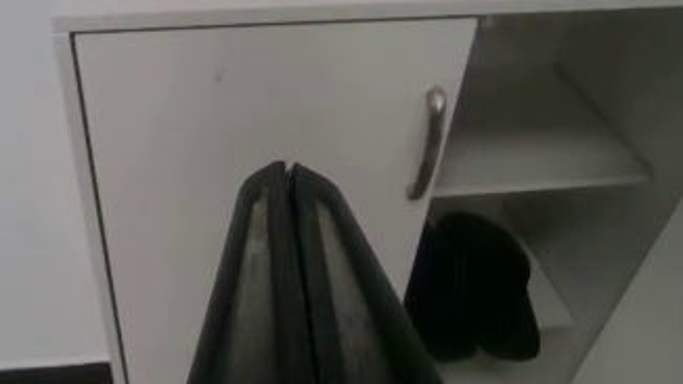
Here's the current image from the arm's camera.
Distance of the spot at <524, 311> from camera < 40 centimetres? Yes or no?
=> No
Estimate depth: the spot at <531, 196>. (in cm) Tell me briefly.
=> The spot at <531, 196> lies at roughly 84.8 centimetres from the camera.
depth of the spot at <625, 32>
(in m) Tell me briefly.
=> The z-distance from the camera to the spot at <625, 32> is 0.676 metres.
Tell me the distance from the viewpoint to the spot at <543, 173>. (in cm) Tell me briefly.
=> The distance from the camera to the spot at <543, 173> is 62.0 centimetres.
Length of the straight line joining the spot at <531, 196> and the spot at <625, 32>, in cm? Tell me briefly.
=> The distance separating the spot at <531, 196> and the spot at <625, 32> is roughly 23.1 centimetres.
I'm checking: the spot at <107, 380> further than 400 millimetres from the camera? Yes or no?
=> Yes
